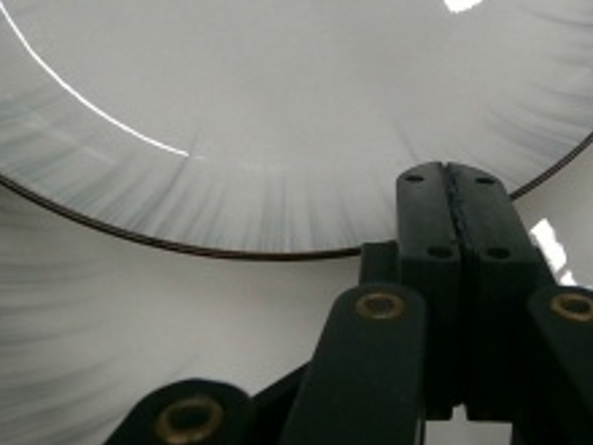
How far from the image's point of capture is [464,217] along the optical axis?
0.276ft

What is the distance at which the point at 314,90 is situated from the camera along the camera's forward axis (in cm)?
14.6

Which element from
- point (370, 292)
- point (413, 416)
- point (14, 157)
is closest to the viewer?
point (413, 416)

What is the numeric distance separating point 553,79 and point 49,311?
0.375ft

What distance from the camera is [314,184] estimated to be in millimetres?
132

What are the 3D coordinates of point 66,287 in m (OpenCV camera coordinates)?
(-0.042, 0.012, 0.119)

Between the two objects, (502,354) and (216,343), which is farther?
(216,343)

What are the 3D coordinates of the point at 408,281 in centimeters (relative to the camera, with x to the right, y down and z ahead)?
(1.5, 0.8, 7.6)

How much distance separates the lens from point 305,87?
14.6 cm

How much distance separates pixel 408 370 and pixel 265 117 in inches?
3.74

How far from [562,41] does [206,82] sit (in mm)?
86

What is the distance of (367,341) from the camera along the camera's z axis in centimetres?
6.4

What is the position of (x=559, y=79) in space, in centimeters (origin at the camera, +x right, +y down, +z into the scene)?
(6.0, -3.3, 12.5)

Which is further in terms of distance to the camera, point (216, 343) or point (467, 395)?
point (216, 343)

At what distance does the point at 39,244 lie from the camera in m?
0.122

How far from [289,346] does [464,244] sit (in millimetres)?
49

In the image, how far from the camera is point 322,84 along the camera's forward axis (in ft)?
0.480

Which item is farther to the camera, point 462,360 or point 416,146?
point 416,146

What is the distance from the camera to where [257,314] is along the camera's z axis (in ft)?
0.394

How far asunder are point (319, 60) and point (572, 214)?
0.239 ft

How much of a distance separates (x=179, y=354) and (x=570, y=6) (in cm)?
11.8

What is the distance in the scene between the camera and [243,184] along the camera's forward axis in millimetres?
132

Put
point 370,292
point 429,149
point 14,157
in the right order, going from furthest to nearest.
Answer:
point 429,149, point 14,157, point 370,292
